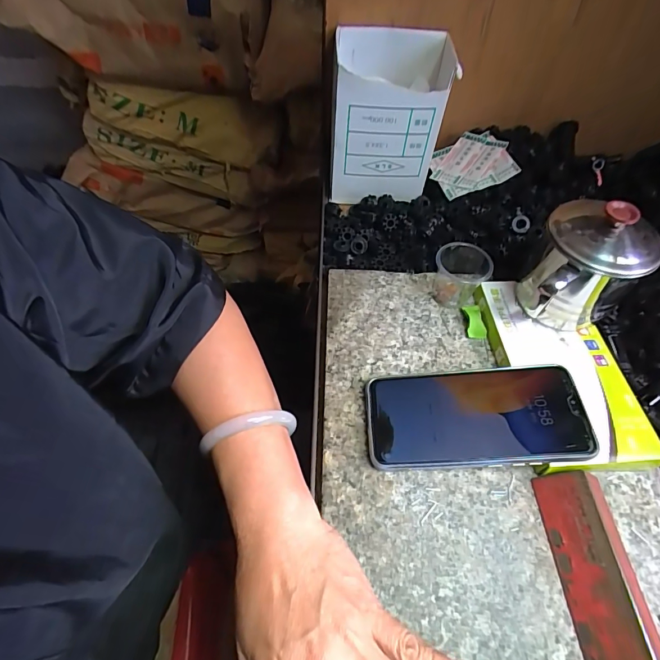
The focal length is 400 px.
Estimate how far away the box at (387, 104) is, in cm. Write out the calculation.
Opposite edges: (397, 27), (398, 201)
True span parallel to the image plane ≈ 19.7 cm
Span in pixels = sqrt((398 - 397)^2 + (201 - 27)^2) = 174 px
Distance = focal length * true span / span in pixels = 400 * 19.7 / 174 = 45.3 cm
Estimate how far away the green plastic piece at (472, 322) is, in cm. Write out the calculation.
Opposite edges: (470, 304), (477, 339)
True span parallel to the image plane ≈ 3.3 cm
Span in pixels = sqrt((477 - 470)^2 + (339 - 304)^2) = 36 px
Distance = focal length * true span / span in pixels = 400 * 3.3 / 36 = 36.7 cm
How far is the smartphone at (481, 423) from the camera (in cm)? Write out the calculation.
Opposite edges: (366, 425), (587, 413)
True span parallel to the image plane ≈ 16.7 cm
Span in pixels = sqrt((587 - 366)^2 + (425 - 413)^2) = 221 px
Distance = focal length * true span / span in pixels = 400 * 16.7 / 221 = 30.2 cm
